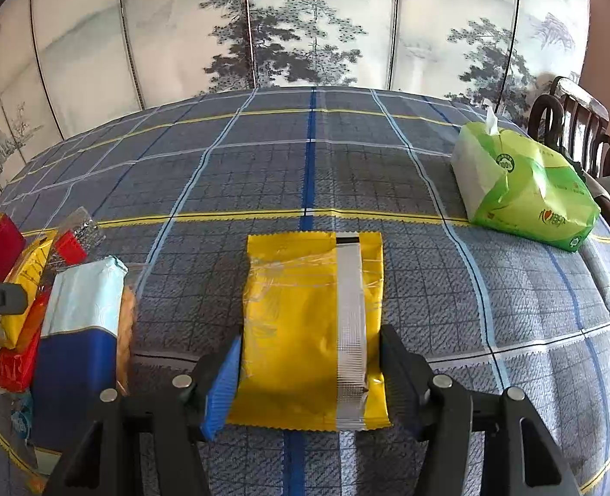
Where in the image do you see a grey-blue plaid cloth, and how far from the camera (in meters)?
[315, 154], 0.239 meters

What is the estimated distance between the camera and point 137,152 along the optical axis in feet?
0.92

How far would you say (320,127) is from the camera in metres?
0.28

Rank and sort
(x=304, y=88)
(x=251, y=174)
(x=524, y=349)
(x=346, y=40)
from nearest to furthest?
(x=524, y=349)
(x=251, y=174)
(x=304, y=88)
(x=346, y=40)

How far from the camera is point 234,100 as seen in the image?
15.04 inches

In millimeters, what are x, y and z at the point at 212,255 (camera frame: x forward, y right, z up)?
(160, -58, -4)

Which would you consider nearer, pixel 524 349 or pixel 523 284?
pixel 524 349

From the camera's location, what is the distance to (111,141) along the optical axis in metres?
0.34

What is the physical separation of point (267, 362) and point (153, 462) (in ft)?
0.26

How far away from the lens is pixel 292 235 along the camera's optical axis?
140 mm

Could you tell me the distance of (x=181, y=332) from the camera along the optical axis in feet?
0.41

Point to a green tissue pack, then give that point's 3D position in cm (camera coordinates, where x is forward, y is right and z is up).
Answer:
[526, 188], at (13.7, 15.8, 4.5)

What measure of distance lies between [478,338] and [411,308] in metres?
0.04

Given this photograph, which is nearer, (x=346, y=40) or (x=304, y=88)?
(x=304, y=88)

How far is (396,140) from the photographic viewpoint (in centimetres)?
26.5

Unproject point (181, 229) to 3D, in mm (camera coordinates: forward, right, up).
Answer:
(178, -89, 14)

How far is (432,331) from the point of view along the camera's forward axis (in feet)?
0.39

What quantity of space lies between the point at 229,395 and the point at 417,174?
22.2 cm

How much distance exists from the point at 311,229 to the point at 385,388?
10.9 centimetres
